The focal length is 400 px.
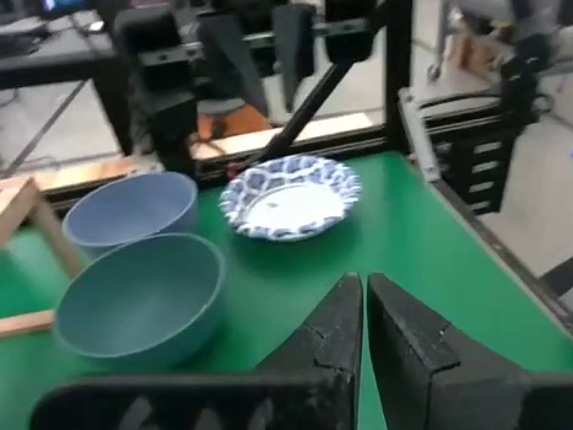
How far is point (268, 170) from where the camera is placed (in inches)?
23.47

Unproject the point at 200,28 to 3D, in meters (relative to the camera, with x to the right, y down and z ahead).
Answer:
(-0.057, -0.126, 0.277)

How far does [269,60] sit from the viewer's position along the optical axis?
1.052ft

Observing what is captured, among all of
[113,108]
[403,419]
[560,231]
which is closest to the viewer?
[403,419]

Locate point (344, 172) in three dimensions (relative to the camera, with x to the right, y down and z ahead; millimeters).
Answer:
(82, -59, 553)

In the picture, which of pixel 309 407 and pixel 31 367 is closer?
pixel 309 407

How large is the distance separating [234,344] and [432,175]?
1.259 ft

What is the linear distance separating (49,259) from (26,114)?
3556 mm

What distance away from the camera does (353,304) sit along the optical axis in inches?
3.25

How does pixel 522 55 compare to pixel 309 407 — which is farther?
pixel 522 55

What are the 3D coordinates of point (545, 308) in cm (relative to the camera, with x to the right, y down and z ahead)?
(25.9, 9.4, 37.0)

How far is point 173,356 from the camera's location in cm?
33.6

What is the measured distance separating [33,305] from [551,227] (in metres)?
1.924

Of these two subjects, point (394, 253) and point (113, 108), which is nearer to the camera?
point (394, 253)

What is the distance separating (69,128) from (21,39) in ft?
8.037

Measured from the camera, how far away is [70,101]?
346.0 centimetres

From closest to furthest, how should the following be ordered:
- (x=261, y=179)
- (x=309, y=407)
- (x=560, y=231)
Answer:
1. (x=309, y=407)
2. (x=261, y=179)
3. (x=560, y=231)

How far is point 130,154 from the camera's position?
1.004 meters

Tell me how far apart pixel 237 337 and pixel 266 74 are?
0.248 meters

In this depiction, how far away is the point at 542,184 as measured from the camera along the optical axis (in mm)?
1959

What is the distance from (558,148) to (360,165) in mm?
2230

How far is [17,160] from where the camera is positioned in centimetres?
276.0

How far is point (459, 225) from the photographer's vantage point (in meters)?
0.491
